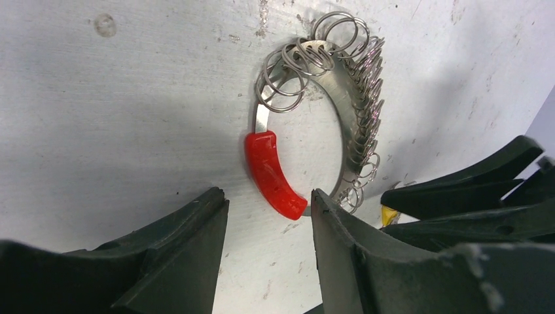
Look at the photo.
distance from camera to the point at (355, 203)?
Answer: Around 25.2 centimetres.
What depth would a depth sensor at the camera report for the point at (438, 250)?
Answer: Around 20.2 centimetres.
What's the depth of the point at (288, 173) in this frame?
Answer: Around 17.9 centimetres.
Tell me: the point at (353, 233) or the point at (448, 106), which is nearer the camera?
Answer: The point at (353, 233).
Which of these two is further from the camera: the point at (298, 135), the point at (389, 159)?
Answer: The point at (389, 159).
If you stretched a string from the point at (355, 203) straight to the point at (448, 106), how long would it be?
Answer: Around 14.1 centimetres.
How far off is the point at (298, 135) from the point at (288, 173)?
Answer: Around 2.5 centimetres.
